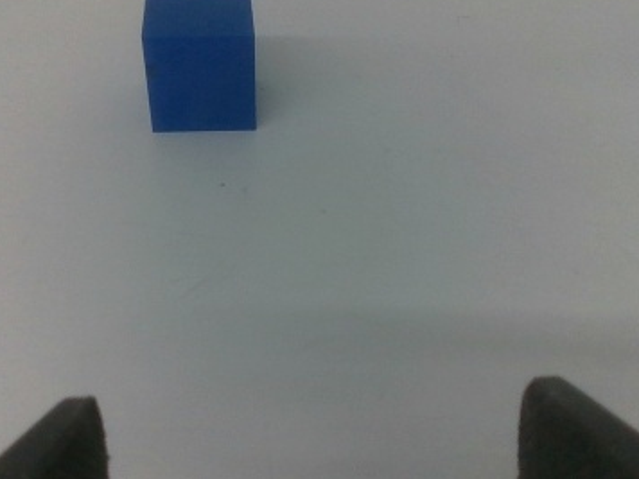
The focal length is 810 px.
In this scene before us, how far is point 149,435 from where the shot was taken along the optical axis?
0.26 m

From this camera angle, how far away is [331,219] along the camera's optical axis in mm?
345

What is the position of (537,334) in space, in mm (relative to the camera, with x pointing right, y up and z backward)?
(79, -35, -296)

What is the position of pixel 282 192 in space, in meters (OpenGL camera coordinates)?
(-0.016, 0.021, -0.360)

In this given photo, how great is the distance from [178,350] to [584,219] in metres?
0.18

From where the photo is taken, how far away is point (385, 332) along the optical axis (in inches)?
11.63

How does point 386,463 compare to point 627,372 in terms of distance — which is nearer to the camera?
point 386,463

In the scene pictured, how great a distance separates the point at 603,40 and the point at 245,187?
0.817 feet

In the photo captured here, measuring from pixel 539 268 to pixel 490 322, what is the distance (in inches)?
1.51

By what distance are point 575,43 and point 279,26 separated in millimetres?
173

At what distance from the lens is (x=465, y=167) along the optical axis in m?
0.38

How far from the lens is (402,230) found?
0.34m

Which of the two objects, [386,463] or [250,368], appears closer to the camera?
[386,463]

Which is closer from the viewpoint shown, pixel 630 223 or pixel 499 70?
pixel 630 223

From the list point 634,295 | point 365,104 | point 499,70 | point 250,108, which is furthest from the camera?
point 499,70

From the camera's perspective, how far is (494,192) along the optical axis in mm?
362

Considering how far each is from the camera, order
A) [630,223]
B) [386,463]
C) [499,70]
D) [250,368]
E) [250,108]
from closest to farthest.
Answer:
[386,463], [250,368], [630,223], [250,108], [499,70]

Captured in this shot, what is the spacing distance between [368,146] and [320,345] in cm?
13.1

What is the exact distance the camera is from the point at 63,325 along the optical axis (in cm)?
29.4

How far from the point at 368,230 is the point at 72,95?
0.592 ft

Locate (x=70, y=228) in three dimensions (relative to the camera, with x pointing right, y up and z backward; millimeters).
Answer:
(-103, 4, -335)

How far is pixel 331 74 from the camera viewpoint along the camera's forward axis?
0.44 metres

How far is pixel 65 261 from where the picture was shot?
320 mm
